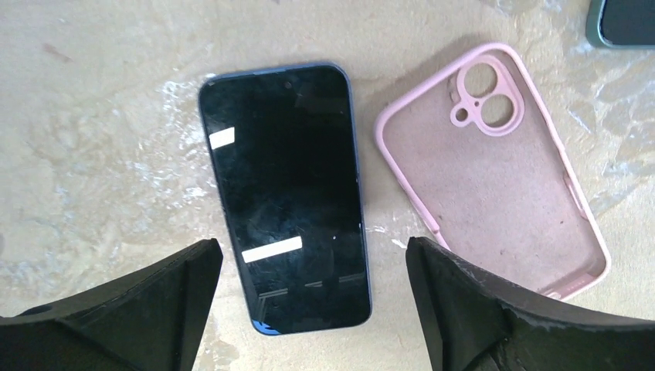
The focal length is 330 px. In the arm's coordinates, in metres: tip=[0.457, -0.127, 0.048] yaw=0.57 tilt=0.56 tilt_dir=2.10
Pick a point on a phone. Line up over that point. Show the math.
Phone: at (276, 111)
Where the gripper would land: (316, 221)
Offset right in the image ≈ -0.018 m
Offset up in the image ≈ 0.057 m
Image right, in the arm's axes = (cos(yaw), sin(yaw)) = (cos(0.57), sin(0.57)) = (0.842, 0.540)
Image up, in the arm's axes = (-sin(yaw), cos(yaw)) = (-0.540, 0.842)
Move = offset right × image right + offset up × image up = -0.018 × (0.842, 0.540) + 0.057 × (-0.540, 0.842) = (-0.046, 0.038) m
New position = tip + move = (0.457, -0.127) + (-0.046, 0.038) = (0.411, -0.089) m
Distance to move = √((-0.046)² + 0.038²) = 0.060 m
Lined up before moving (within 0.02 m)? 0.060 ≥ 0.02, so no
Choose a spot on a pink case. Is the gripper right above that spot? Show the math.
Pink case: at (487, 179)
Where the gripper would land: (316, 221)
Offset right in the image ≈ 0.091 m
Offset up in the image ≈ 0.021 m
Image right, in the arm's axes = (cos(yaw), sin(yaw)) = (cos(0.57), sin(0.57)) = (0.842, 0.540)
Image up, in the arm's axes = (-sin(yaw), cos(yaw)) = (-0.540, 0.842)
Move = offset right × image right + offset up × image up = 0.091 × (0.842, 0.540) + 0.021 × (-0.540, 0.842) = (0.065, 0.067) m
New position = tip + move = (0.457, -0.127) + (0.065, 0.067) = (0.522, -0.060) m
Distance to move = √(0.065² + 0.067²) = 0.093 m
Lined up (within 0.02 m)? 0.093 ≥ 0.02, so no
